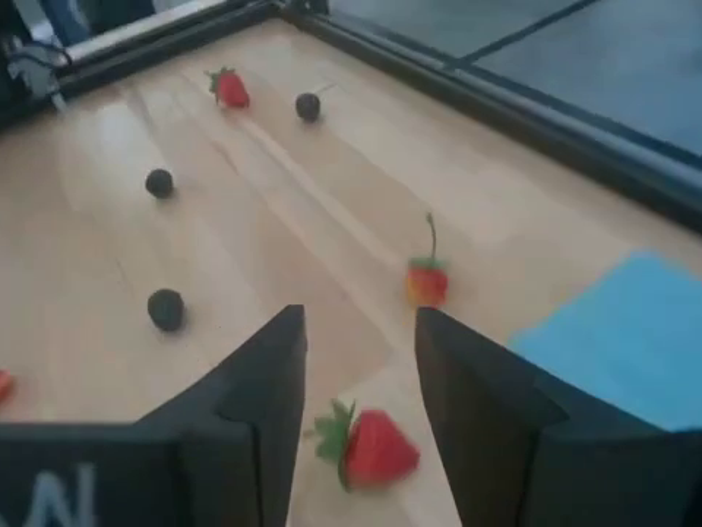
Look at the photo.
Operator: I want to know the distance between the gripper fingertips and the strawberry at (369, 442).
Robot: 11.3 cm
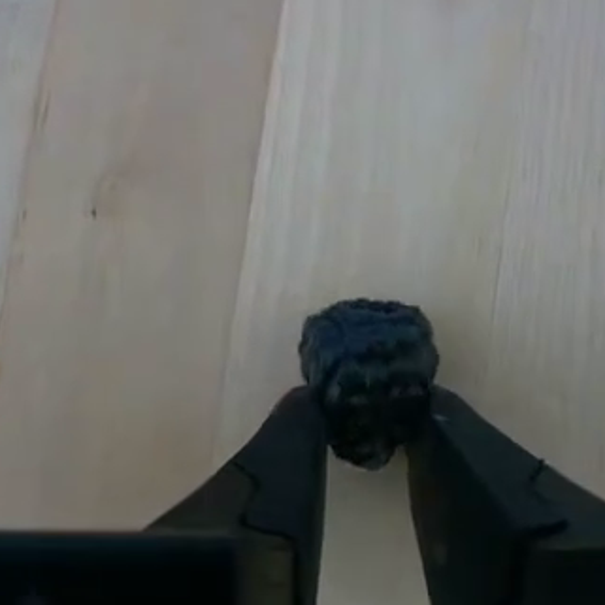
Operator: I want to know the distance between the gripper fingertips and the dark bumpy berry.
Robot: 2.4 cm
